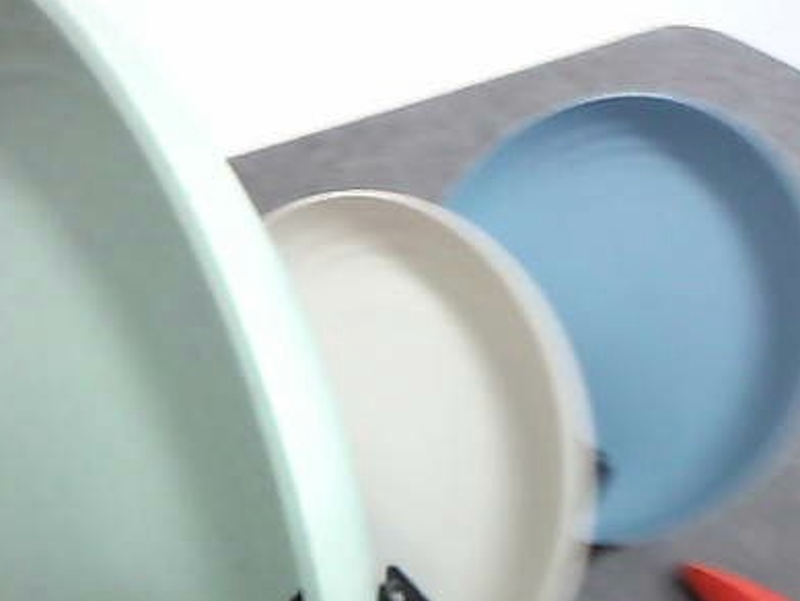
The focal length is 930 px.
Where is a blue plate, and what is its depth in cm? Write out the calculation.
Pixel: (661, 225)
Endpoints: (582, 104), (750, 476)
Size in pixels = sqrt((750 - 582)**2 + (476 - 104)**2) = 408 px
Real size ~ 18.2 cm
Distance from the camera = focal length * real size / size in pixels = 930 * 18.2 / 408 = 41.5 cm
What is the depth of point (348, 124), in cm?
74.8
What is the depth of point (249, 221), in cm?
10.1
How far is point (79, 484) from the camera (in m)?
0.182
